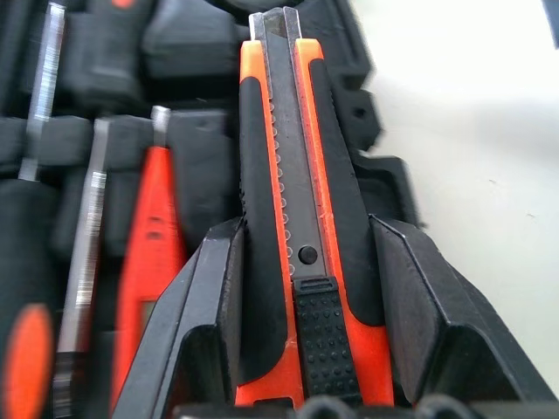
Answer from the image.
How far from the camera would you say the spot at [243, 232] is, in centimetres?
About 8.8 centimetres
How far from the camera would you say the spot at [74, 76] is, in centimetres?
About 12.4 centimetres
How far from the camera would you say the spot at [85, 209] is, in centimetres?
About 10.6 centimetres
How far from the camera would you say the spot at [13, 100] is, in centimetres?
About 12.3 centimetres
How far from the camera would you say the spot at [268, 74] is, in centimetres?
About 10.9 centimetres
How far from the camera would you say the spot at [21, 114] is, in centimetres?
About 12.3 centimetres
